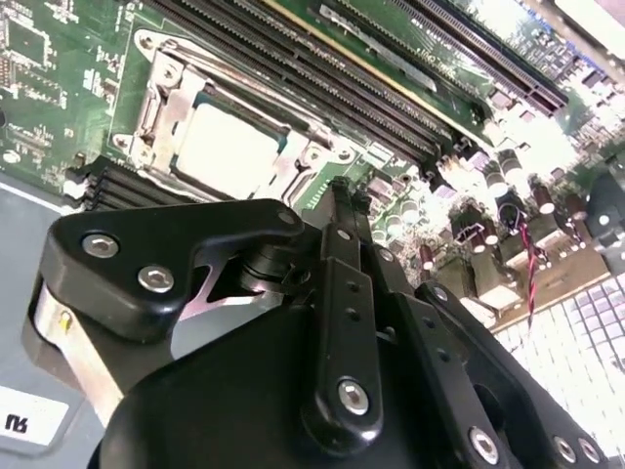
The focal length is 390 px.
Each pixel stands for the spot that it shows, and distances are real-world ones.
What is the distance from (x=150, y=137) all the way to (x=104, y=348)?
0.443 feet

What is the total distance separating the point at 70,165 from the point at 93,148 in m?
0.02

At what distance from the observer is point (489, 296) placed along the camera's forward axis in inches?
7.73

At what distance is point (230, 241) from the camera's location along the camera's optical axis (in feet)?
0.31

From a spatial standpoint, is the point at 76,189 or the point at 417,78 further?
the point at 76,189

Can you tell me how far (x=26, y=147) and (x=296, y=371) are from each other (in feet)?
0.68

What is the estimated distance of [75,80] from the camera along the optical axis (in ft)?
0.56

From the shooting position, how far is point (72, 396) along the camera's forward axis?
0.17 metres

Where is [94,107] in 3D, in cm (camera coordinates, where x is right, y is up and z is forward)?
(-10.0, 5.8, 17.8)

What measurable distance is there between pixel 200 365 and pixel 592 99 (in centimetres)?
16.9

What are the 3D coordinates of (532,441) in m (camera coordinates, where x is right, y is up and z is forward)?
(0.045, -0.042, 0.078)

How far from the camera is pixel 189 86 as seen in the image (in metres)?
0.16

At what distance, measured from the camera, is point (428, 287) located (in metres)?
0.12

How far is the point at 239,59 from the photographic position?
0.15 meters

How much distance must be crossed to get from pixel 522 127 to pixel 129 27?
6.43 inches

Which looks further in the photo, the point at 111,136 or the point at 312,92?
the point at 111,136

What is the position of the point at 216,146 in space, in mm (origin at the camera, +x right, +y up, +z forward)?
(-43, 39, 175)

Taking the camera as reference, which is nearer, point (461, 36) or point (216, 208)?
point (216, 208)

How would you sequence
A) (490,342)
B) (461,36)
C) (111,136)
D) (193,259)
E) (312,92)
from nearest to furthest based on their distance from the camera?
(193,259)
(490,342)
(461,36)
(312,92)
(111,136)

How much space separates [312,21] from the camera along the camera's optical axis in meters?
0.11

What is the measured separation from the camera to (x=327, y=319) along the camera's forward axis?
3.02 inches

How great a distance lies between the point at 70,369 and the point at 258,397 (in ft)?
0.14

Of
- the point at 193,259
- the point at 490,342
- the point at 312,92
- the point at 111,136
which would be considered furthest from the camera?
the point at 111,136
